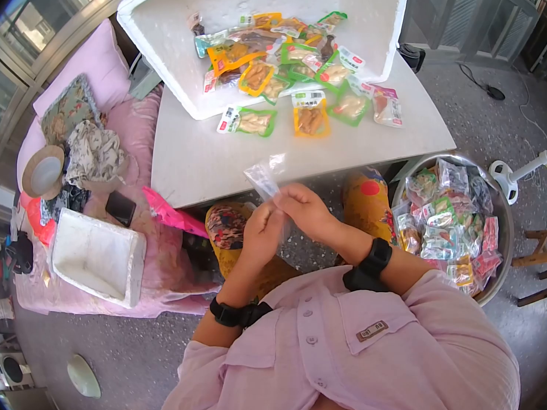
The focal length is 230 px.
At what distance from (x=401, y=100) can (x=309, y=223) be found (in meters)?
0.437

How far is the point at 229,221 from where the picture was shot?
49.4cm

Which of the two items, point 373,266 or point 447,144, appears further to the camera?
point 447,144

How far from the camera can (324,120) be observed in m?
0.489

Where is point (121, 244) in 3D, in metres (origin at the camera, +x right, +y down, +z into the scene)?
(-0.442, 0.113, 0.542)

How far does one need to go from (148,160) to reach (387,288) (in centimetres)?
72.3

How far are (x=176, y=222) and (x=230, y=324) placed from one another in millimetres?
299

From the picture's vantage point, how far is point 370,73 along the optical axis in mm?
474

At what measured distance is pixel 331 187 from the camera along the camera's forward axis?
91.6cm

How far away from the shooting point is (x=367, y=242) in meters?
0.308

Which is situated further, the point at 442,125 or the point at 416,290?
the point at 442,125

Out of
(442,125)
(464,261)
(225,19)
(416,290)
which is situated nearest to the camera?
(416,290)

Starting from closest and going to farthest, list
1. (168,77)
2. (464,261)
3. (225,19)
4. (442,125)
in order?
(168,77) → (442,125) → (225,19) → (464,261)

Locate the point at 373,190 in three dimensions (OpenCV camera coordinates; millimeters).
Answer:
(217, -33, 459)

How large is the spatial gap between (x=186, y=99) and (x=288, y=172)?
0.975ft

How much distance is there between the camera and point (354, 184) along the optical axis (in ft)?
1.586

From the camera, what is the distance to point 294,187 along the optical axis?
1.086 ft

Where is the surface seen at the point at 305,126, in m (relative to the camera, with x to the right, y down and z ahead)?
(0.070, -0.178, 0.486)

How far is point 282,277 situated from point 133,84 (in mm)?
916

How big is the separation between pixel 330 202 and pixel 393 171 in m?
0.307

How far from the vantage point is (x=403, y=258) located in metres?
0.297

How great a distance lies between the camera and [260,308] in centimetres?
33.4

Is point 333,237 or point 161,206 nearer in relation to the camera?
point 333,237
